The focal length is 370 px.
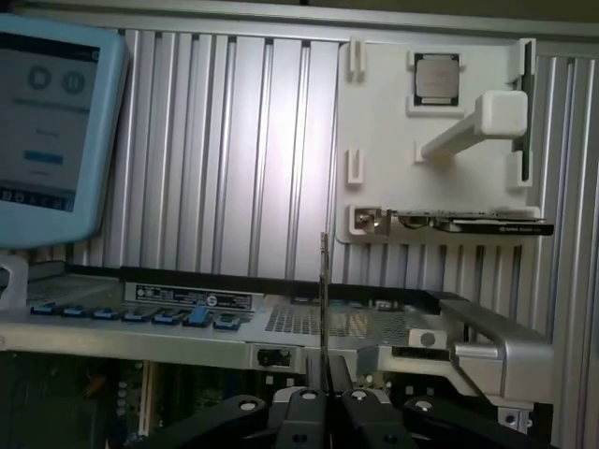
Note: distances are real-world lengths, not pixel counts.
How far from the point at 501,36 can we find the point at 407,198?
0.21 metres

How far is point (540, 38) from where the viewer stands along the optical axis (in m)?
0.39

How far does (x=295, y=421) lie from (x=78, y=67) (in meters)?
0.40

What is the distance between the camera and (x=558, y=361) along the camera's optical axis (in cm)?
38.4

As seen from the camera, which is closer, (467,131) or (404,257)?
(467,131)

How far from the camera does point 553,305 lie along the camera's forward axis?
384 millimetres

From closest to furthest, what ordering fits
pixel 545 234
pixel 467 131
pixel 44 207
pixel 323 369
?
pixel 323 369 < pixel 467 131 < pixel 545 234 < pixel 44 207

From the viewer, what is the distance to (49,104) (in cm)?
35.6

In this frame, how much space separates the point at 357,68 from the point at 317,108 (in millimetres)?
56

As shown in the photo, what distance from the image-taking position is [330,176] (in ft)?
1.27

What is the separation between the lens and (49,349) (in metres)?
0.22

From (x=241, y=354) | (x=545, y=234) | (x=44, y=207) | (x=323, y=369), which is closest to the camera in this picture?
(x=323, y=369)

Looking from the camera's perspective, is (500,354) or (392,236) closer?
(500,354)

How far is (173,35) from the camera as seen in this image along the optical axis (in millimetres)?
390

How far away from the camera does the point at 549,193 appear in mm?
384

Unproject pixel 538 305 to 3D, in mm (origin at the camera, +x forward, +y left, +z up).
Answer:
(385, -253, -81)

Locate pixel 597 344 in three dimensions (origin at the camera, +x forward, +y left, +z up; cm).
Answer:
(38.3, -31.4, -12.2)

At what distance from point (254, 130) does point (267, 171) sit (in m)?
0.05

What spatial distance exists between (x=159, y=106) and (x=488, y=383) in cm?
38.5

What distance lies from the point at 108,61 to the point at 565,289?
1.698 feet

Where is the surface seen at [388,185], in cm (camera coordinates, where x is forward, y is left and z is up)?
(37.9, -9.3, 4.4)

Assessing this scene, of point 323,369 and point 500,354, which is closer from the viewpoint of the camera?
point 323,369

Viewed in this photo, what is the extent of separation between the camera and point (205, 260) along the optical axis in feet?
1.27
